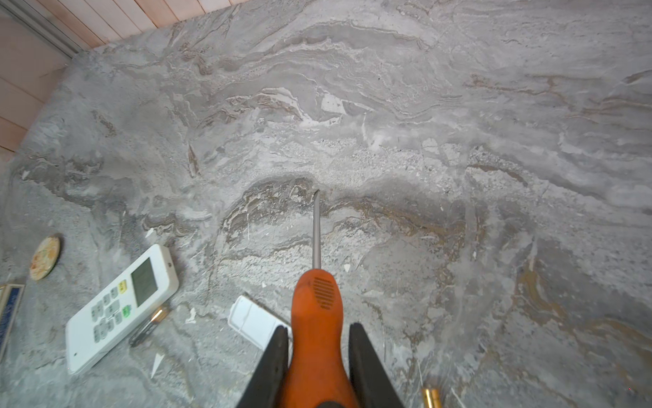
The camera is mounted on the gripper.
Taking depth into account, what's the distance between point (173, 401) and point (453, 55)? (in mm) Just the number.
391
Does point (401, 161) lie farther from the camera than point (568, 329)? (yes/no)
yes
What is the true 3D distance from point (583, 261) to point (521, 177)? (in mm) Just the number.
61
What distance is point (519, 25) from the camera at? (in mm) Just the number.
227
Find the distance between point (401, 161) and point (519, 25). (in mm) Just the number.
163
